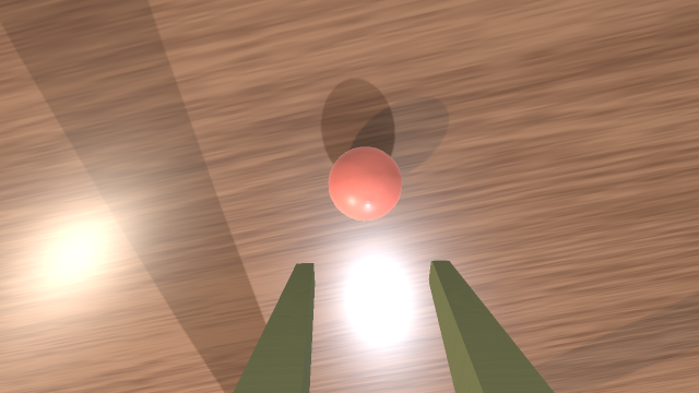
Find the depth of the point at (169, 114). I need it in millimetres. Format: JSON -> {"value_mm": 220}
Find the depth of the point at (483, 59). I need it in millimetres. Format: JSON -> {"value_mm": 212}
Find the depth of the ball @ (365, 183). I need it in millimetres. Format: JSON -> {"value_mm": 202}
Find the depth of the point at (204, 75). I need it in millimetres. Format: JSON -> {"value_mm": 211}
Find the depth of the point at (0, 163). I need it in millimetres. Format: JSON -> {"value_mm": 231}
